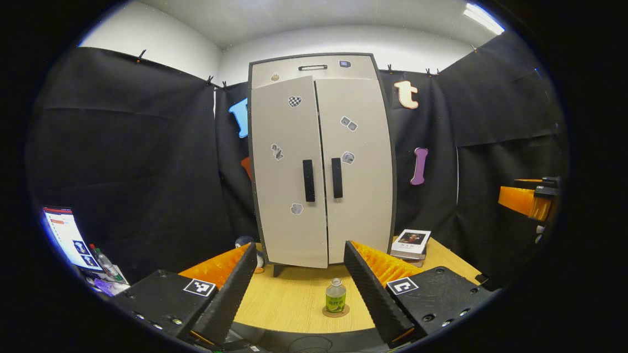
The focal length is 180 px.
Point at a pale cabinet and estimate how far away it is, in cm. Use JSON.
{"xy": [323, 164], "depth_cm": 53.8}
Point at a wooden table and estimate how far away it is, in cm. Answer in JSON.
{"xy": [290, 302], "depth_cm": 49.4}
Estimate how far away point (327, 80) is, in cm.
52.2
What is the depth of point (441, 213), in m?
0.975
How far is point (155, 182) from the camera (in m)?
0.732
